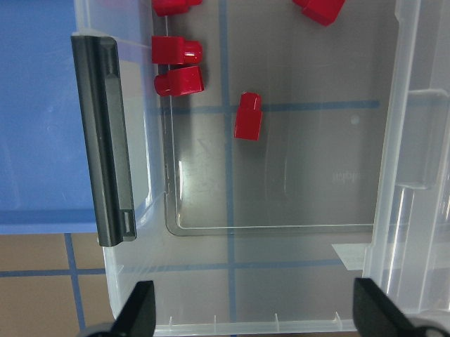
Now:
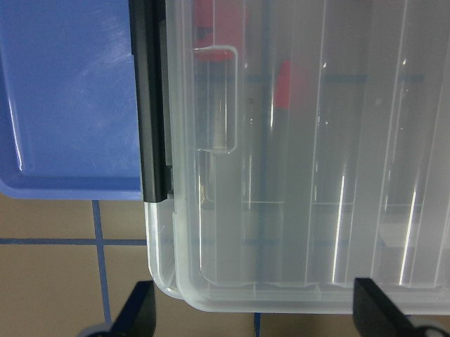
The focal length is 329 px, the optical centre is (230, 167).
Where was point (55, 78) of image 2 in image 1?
[21, 115]
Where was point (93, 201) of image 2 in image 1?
[66, 234]
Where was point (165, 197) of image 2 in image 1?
[121, 240]
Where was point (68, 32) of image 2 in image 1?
[32, 71]
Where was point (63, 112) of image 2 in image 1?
[31, 148]
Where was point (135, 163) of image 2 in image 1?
hidden
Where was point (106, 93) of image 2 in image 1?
[72, 128]
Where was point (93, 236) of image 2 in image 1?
[67, 267]
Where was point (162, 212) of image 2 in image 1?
[118, 255]
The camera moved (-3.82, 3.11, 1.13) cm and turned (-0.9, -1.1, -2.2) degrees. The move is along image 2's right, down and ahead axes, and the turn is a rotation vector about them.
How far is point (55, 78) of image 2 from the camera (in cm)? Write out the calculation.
Same point in image 1: (21, 115)
Lens distortion: small
Without the rotation = (21, 115) rotated by (0.9, 1.1, 2.2) degrees = (31, 103)
Parallax in y = 103 - 78 = 25 px
Pixels from centre = 103 - 167 = -64 px
Depth = (focal length × move down - pixels from centre × move ahead) / parallax = (329 × 3.11 - (-64) × 1.13) / 25 = (1023.19 - (-72.32)) / 25 = 1095.51 / 25 = 43.8 cm
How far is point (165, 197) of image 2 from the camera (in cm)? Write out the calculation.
Same point in image 1: (121, 240)
Lens distortion: small
Without the rotation = (121, 240) rotated by (0.9, 1.1, 2.2) degrees = (126, 230)
Parallax in x = 126 - 165 = -39 px
Pixels from centre = 126 - 230 = -104 px
Depth = (focal length × move right - pixels from centre × move ahead) / parallax = (329 × (-3.82) - (-104) × 1.13) / (-39) = (-1256.78 - (-117.52)) / (-39) = -1139.26 / (-39) = 29.2 cm
